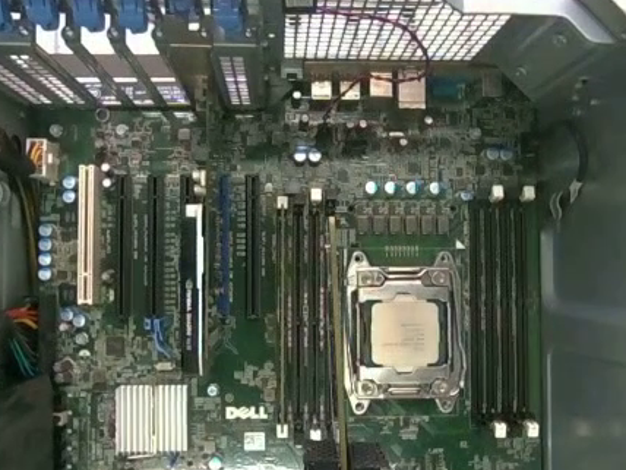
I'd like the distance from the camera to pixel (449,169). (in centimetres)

~38.2 centimetres

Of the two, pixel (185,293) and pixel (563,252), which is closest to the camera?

pixel (185,293)

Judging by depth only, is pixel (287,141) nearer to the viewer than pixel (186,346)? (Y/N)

N

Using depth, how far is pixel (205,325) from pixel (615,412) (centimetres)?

~21.6 centimetres

